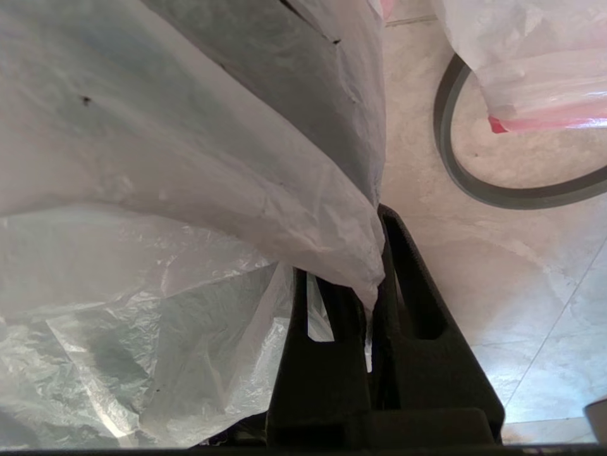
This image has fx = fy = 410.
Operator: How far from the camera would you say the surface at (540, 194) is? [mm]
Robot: It's about 437 mm away.
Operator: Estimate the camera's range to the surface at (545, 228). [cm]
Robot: Close to 48.4 cm.
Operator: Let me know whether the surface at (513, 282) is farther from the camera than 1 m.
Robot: No
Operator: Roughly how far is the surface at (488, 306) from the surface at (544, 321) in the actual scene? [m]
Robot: Close to 0.126 m.
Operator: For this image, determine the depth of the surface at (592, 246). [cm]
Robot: Maybe 51.4 cm.
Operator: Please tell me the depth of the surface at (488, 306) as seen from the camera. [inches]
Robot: 24.5 in or so.
